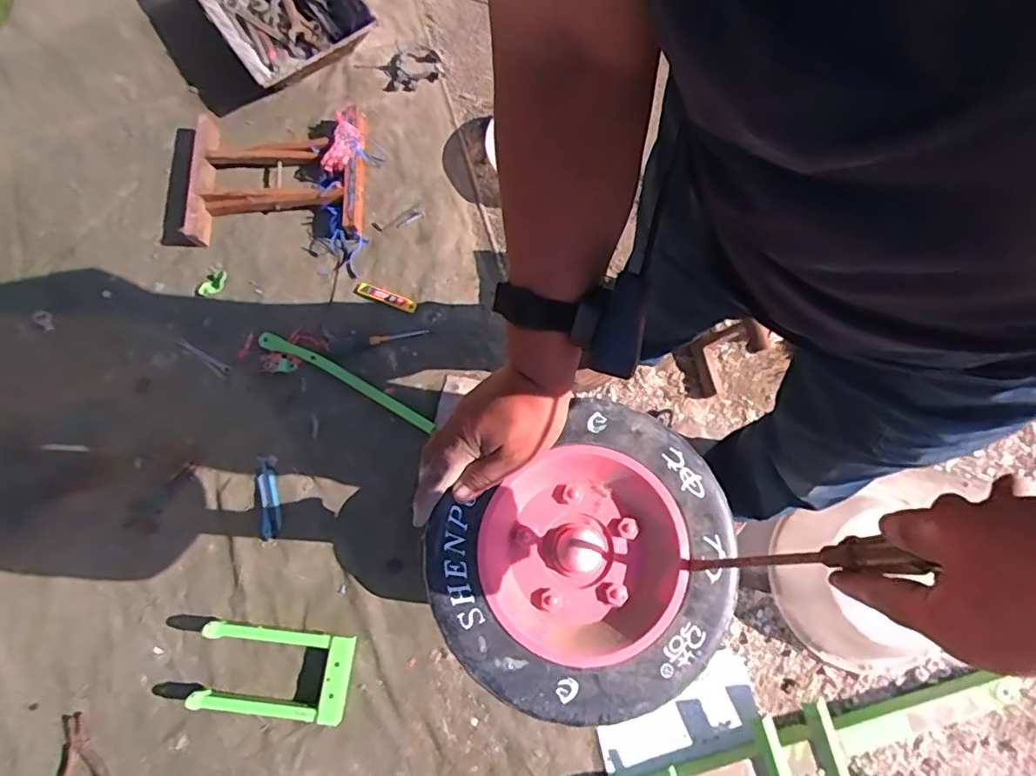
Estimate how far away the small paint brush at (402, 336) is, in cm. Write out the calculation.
Edge pixels: (367, 341), (429, 333)
Physical size across the line of sight ≈ 13.3 cm
Size in the image = sqrt((429 - 367)^2 + (341 - 333)^2) = 63 px
Focal length ≈ 580 px
Distance from the camera = focal length * physical size / size in the image = 580 * 13.3 / 63 = 122.4 cm
